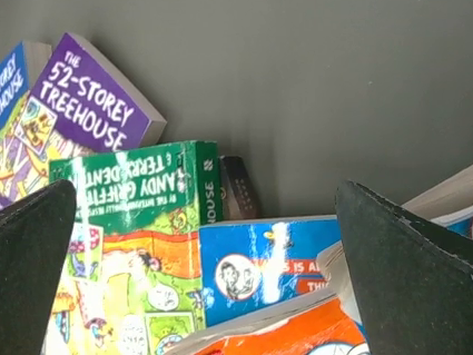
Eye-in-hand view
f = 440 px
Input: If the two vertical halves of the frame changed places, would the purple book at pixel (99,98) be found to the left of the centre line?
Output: No.
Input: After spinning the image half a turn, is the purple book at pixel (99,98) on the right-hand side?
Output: Yes.
